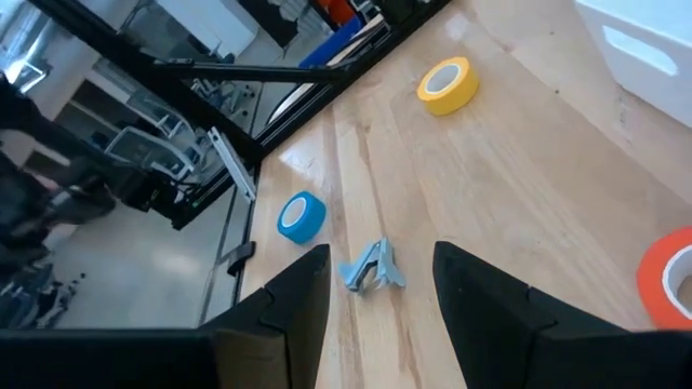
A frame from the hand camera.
Projected onto the approach axis, the distance from the fingertips to the pale blue stapler remover at (x=378, y=253) comes to 17.6 centimeters.
